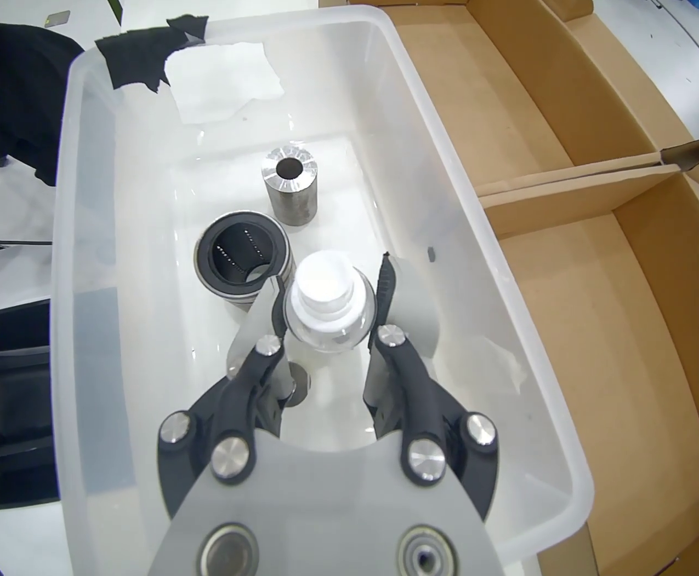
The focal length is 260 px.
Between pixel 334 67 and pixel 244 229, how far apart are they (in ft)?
0.467

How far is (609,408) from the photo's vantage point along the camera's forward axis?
0.667 feet

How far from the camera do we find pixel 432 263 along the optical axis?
0.168m

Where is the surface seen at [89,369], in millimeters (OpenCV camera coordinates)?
(-112, 35, 105)

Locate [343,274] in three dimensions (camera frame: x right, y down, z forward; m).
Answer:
(-0.003, -0.005, 0.090)

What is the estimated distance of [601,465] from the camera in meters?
0.192

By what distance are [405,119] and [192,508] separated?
190 mm

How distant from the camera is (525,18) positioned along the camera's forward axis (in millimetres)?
252

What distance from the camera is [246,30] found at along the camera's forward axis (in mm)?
144

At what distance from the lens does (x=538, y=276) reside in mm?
225

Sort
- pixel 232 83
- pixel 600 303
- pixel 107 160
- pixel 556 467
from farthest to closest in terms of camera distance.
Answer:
pixel 600 303 → pixel 232 83 → pixel 107 160 → pixel 556 467

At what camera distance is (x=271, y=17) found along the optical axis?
0.472ft

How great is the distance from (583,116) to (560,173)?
0.138 meters

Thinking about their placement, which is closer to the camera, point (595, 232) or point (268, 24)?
point (268, 24)

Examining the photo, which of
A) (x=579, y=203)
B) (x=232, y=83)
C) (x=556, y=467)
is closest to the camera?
(x=556, y=467)

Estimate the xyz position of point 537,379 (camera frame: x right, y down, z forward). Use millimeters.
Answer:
(78, 38, 108)

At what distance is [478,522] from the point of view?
0.050 metres

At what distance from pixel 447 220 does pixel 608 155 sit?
227 mm

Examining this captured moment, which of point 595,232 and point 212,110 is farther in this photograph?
point 595,232

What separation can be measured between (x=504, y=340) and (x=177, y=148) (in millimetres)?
277

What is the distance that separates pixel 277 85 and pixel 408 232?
147 mm

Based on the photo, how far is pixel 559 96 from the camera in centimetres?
25.0

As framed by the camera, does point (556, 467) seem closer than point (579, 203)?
Yes
